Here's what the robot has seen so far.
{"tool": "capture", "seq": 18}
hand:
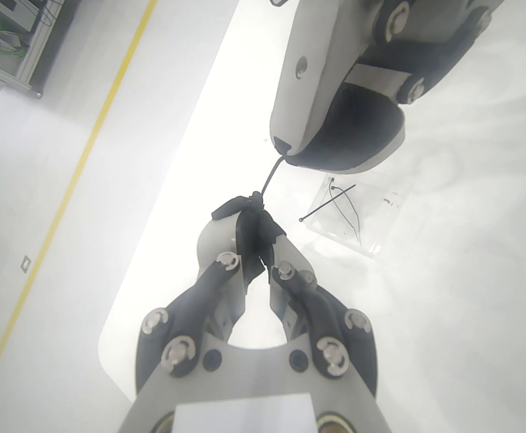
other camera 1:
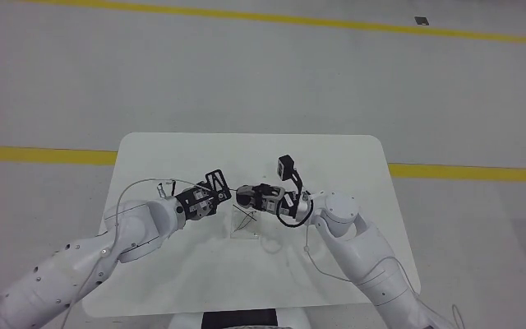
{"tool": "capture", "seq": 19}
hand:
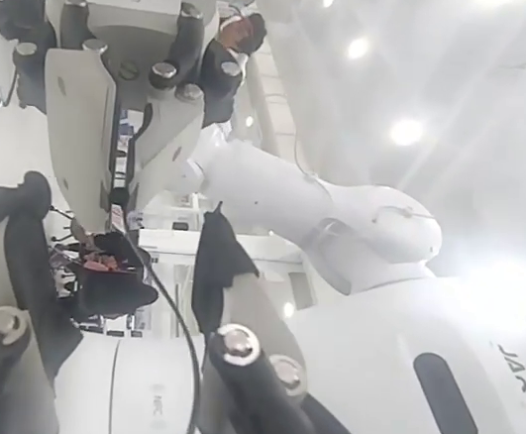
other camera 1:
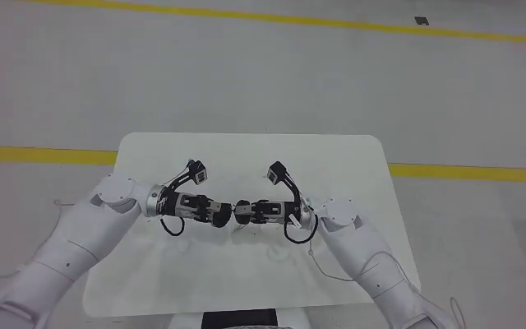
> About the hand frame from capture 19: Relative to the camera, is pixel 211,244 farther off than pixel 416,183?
no
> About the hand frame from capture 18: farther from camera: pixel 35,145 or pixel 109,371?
That would be pixel 35,145.
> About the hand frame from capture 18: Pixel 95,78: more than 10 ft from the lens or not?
no
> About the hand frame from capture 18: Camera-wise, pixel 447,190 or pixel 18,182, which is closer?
I'd say pixel 447,190.
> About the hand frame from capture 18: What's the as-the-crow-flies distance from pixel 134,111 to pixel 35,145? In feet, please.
Roughly 4.6 ft in a straight line.
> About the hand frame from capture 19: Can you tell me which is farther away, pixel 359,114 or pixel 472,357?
Pixel 359,114 is further.
